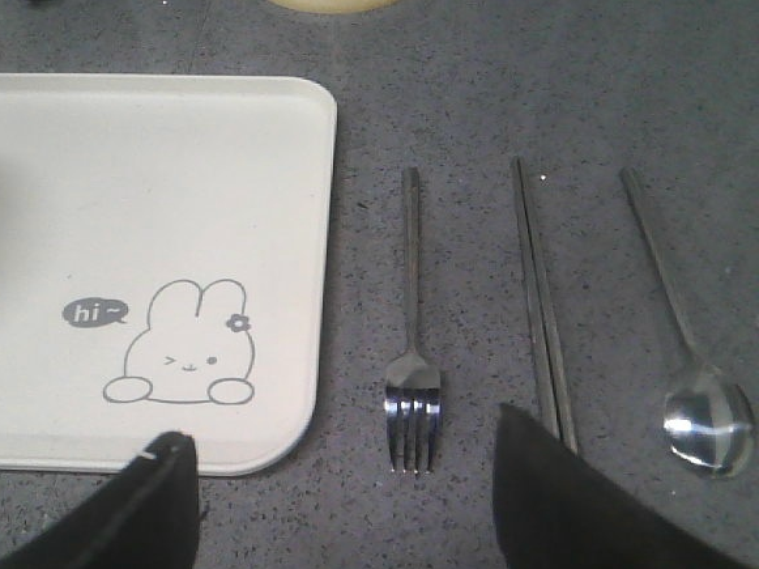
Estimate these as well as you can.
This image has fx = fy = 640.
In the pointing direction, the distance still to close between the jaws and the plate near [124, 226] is 0.24 m.
